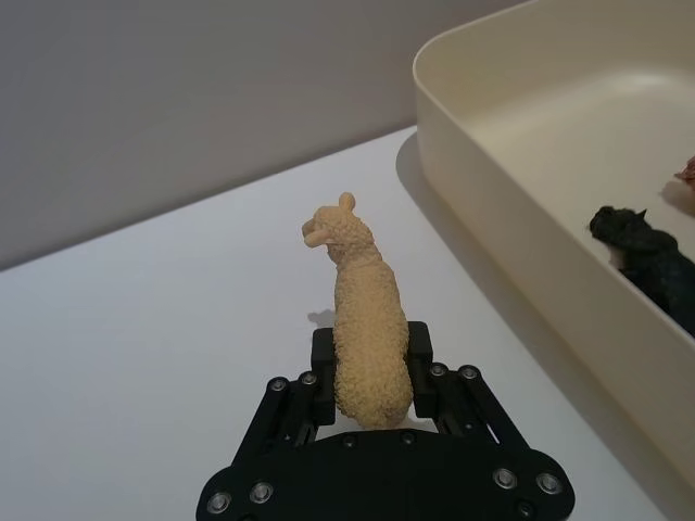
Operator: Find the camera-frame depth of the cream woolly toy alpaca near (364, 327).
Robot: 16.0 cm
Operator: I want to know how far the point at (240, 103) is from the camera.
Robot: 27.1 cm
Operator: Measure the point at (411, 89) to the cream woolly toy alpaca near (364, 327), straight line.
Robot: 21.9 cm
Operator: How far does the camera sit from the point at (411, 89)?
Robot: 31.3 cm
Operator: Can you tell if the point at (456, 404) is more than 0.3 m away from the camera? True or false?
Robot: false
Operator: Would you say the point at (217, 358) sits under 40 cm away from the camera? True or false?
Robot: true
